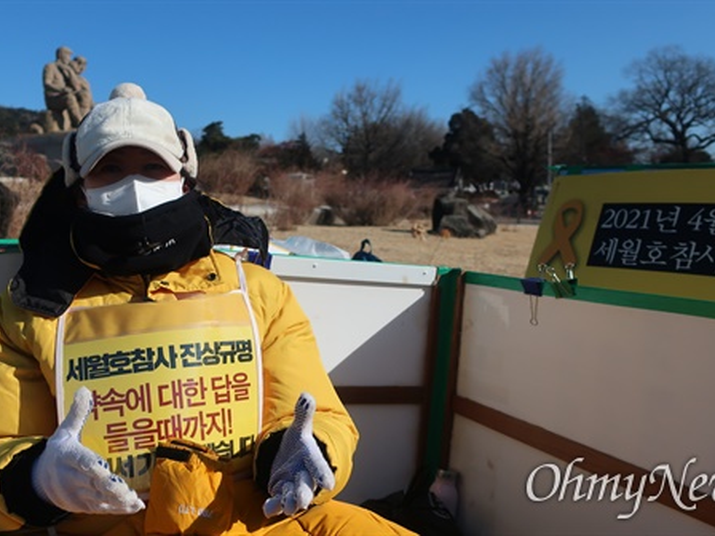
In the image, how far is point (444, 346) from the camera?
9.39 feet

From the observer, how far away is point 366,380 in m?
2.81

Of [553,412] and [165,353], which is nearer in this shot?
[165,353]

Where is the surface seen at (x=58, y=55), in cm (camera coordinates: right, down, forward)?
(-1075, -766, 2479)

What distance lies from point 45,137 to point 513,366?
67.2ft

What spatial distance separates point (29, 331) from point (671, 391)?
1802 millimetres

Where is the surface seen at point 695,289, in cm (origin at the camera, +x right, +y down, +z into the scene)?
(170, 11, 365)

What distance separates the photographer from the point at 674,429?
6.96 ft

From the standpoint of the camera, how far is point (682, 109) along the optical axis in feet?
162

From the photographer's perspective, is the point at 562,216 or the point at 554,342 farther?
the point at 562,216

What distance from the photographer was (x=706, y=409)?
6.69ft

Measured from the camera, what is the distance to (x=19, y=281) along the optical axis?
178cm

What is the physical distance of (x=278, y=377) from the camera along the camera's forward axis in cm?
195

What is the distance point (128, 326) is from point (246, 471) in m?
0.50

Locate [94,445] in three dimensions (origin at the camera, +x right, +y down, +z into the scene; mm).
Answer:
(-673, 457, 1774)

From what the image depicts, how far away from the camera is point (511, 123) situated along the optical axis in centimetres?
4589

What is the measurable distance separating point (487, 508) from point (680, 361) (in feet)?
3.30

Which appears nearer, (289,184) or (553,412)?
(553,412)

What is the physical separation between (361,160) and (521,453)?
47092 millimetres

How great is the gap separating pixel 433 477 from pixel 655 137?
2073 inches

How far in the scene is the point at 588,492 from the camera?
2.36 m

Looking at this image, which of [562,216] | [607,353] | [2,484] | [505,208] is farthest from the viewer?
[505,208]

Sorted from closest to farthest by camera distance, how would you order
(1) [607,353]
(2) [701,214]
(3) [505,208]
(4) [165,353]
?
(4) [165,353]
(1) [607,353]
(2) [701,214]
(3) [505,208]
